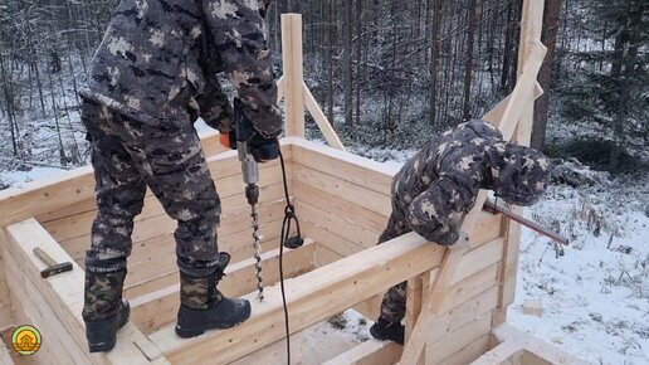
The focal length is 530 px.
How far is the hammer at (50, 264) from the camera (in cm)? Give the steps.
Edges: (39, 274), (72, 264)
Actual span across the line of sight ≈ 15.2 cm
Apparent span = √((72 - 39)² + (274 - 264)²) = 34 px
Distance from the camera = focal length · actual span / apparent span = 530 · 15.2 / 34 = 236.9 cm
